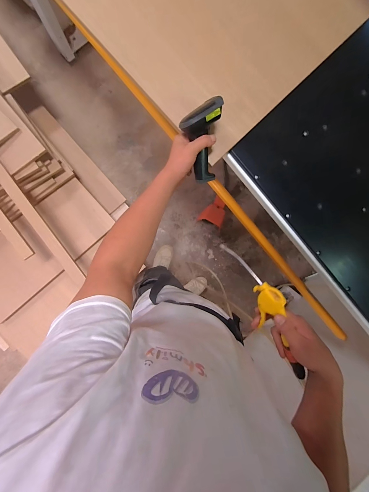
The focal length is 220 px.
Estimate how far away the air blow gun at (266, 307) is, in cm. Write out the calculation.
Opposite edges: (238, 255), (301, 380)
Physical span ≈ 26.2 cm
Apparent span = √((301 - 238)² + (380 - 255)²) = 140 px
Distance from the camera = focal length × physical span / apparent span = 220 × 26.2 / 140 = 41.2 cm
